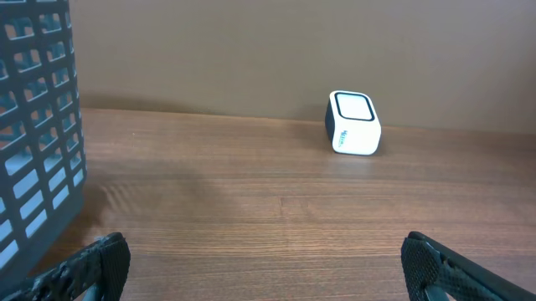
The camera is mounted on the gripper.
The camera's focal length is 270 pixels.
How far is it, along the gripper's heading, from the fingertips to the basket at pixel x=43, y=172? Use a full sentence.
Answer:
Looking down the gripper's axis, the fingertips are behind the basket at pixel x=43, y=172 by 139 mm.
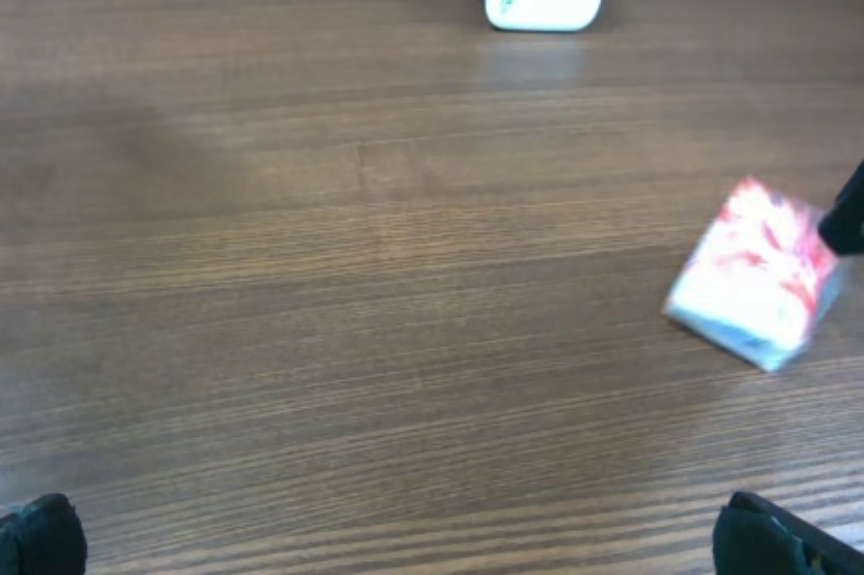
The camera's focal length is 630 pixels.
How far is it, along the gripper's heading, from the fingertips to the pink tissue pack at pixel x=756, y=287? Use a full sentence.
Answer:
Looking down the gripper's axis, the fingertips are behind the pink tissue pack at pixel x=756, y=287 by 180 mm.
